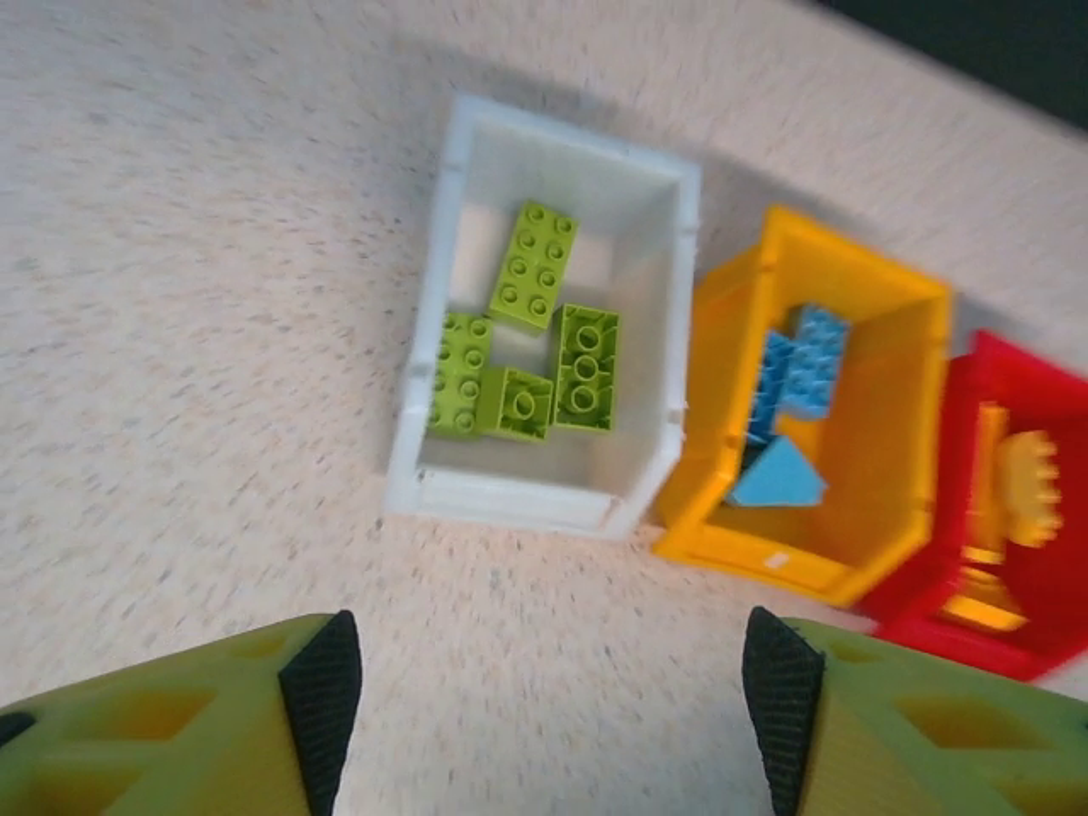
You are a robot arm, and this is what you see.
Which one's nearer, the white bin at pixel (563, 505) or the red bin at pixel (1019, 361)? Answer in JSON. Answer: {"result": "white bin"}
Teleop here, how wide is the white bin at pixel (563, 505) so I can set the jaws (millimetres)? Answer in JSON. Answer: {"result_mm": 120}
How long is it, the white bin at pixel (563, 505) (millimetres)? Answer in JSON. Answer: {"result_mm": 184}
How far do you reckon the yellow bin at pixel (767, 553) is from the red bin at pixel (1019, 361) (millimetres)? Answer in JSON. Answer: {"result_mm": 181}
